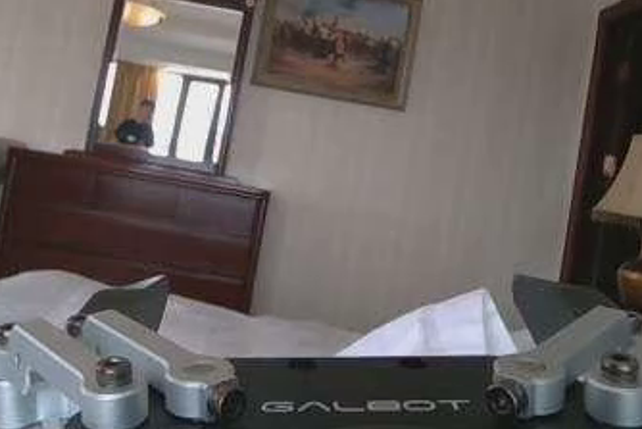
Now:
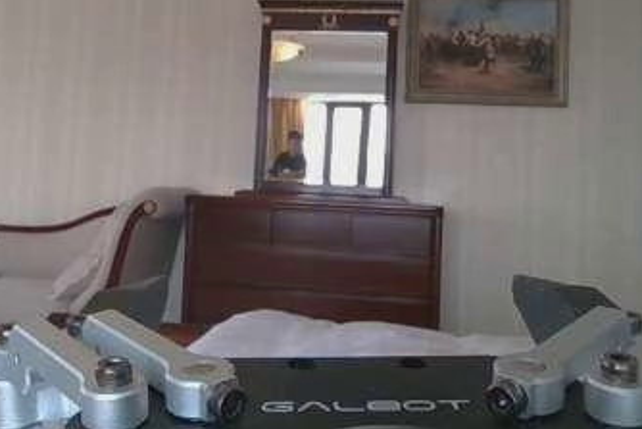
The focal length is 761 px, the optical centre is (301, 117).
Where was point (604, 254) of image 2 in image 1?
[417, 255]
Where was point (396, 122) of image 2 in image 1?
[239, 102]
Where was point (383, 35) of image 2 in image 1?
[239, 14]
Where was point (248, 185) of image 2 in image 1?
[80, 146]
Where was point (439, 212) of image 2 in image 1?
[266, 196]
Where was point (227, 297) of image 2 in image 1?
[39, 257]
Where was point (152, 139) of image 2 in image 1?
out of view
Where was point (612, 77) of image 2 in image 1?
[448, 89]
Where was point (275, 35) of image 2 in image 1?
out of view
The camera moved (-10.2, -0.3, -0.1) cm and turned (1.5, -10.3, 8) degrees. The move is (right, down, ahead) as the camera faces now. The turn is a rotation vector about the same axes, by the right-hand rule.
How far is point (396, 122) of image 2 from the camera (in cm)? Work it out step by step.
Same point in image 1: (239, 102)
Lens distortion: small
Corrected for the turn = (239, 102) rotated by (-1.5, 10.3, -8) degrees = (376, 121)
Disparity in x = 376 - 396 = -20 px
Pixels from centre = 376 - 301 = 75 px
Depth = (focal length * move right - pixels from centre * move ahead) / disparity = (761 * (-10.2) - 75 * (-0.1)) / (-20) = (-7762.2 - (-7.5)) / (-20) = -7754.7 / (-20) = 387.7 cm
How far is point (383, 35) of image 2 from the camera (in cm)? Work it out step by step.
Same point in image 1: (239, 14)
Lens distortion: small
Corrected for the turn = (239, 14) rotated by (-1.5, 10.3, -8) degrees = (363, 34)
Disparity in x = 363 - 383 = -20 px
Pixels from centre = 363 - 301 = 62 px
Depth = (focal length * move right - pixels from centre * move ahead) / disparity = (761 * (-10.2) - 62 * (-0.1)) / (-20) = (-7762.2 - (-6.2)) / (-20) = -7756 / (-20) = 387.8 cm
